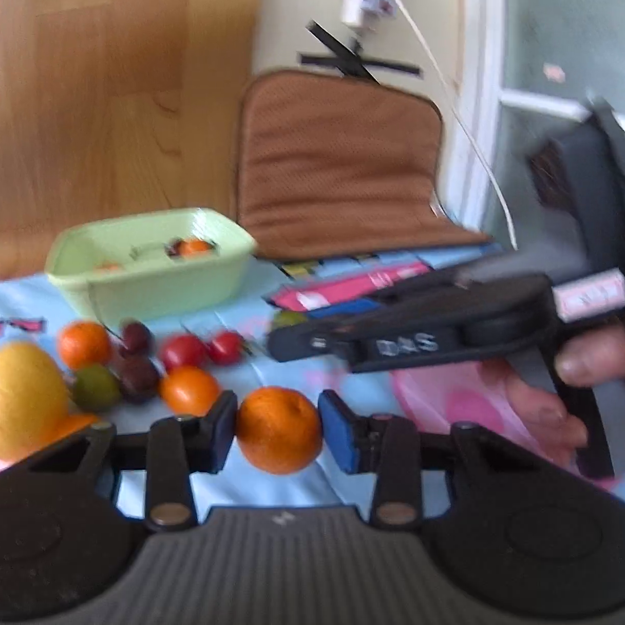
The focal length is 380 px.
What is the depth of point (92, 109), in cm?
36.2
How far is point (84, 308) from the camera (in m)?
0.265
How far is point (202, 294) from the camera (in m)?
0.302
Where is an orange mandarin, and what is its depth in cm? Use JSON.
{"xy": [279, 428], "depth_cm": 12.9}
